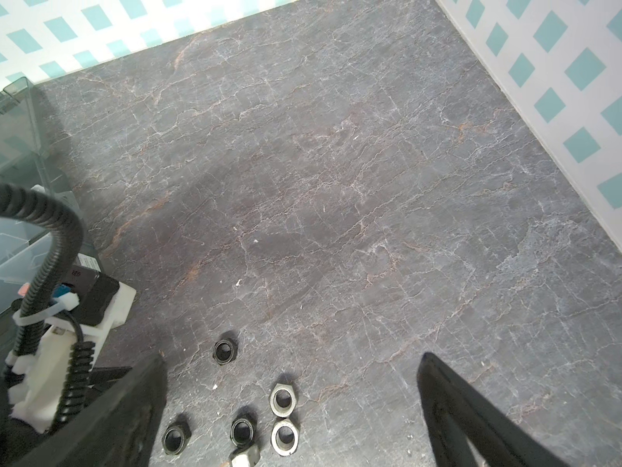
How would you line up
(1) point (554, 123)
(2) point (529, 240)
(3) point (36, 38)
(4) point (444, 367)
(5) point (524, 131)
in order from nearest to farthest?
(4) point (444, 367)
(2) point (529, 240)
(5) point (524, 131)
(1) point (554, 123)
(3) point (36, 38)

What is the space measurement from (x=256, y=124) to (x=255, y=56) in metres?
0.12

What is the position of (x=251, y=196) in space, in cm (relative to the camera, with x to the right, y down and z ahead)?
(-7.4, -4.3, 31.3)

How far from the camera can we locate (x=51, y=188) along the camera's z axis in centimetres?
27.3

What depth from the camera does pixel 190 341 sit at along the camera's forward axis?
0.27 m

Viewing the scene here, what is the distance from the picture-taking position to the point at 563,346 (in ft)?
0.84

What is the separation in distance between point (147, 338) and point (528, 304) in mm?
382

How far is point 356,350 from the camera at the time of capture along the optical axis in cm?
25.9

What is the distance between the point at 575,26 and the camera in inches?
11.70

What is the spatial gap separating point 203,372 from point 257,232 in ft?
0.47

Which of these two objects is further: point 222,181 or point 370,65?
point 370,65

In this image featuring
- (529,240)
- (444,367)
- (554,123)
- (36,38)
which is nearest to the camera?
(444,367)

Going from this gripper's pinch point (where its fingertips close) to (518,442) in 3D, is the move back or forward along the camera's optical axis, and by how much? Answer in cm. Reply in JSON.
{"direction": "back", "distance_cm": 3.3}

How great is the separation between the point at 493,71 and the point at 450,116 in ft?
0.49

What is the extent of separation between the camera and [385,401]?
0.25 meters

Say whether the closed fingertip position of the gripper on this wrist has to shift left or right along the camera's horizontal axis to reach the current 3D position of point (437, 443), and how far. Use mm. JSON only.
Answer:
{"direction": "right", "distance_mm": 48}

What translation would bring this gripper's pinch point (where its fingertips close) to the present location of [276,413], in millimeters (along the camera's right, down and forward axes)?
(-23, 101, 138)

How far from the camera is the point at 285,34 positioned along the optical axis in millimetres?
398

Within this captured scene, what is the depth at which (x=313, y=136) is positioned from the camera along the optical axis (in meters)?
0.34

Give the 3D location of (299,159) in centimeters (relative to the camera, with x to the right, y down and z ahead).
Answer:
(-1.6, -8.8, 32.7)

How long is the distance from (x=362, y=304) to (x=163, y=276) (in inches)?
8.68

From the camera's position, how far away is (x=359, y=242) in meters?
0.29

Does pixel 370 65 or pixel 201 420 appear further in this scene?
pixel 370 65

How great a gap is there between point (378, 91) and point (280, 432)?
38.4 centimetres

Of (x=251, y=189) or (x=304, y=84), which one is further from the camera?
(x=304, y=84)

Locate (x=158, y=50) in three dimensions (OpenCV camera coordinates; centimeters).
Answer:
(-25.1, -28.1, 40.1)

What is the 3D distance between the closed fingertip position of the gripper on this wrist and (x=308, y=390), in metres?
0.18
